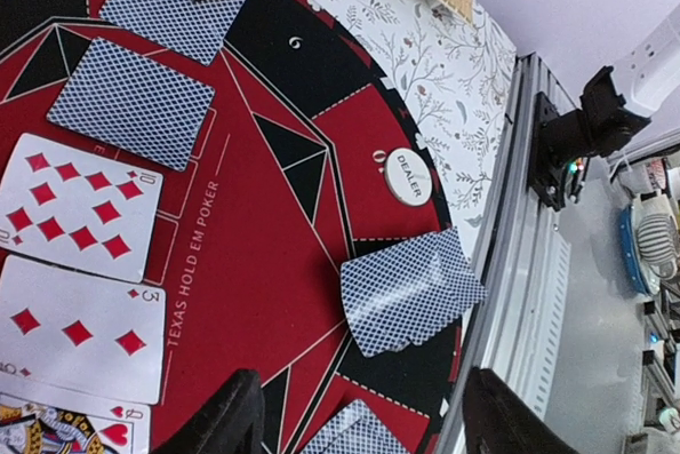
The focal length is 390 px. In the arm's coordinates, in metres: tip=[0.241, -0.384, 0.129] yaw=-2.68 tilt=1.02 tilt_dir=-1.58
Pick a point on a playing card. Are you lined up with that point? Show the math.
Playing card: at (77, 209)
Spot straight below the gripper: (228, 363)
Gap right in the image ≈ -0.089 m
Gap up in the image ≈ 0.063 m
Image right, in the arm's axes = (cos(yaw), sin(yaw)) = (cos(-2.68), sin(-2.68)) = (-0.895, -0.445)
Image up, in the arm's axes = (-sin(yaw), cos(yaw)) = (0.445, -0.895)
Move = gap right × image right + gap up × image up = -0.089 × (-0.895, -0.445) + 0.063 × (0.445, -0.895) = (0.108, -0.017) m
Target = tip + move = (0.241, -0.384) + (0.108, -0.017) = (0.349, -0.401) m
Length of the move = √(0.108² + (-0.017)²) = 0.109 m
Lined up (within 0.02 m)? 0.109 ≥ 0.02, so no
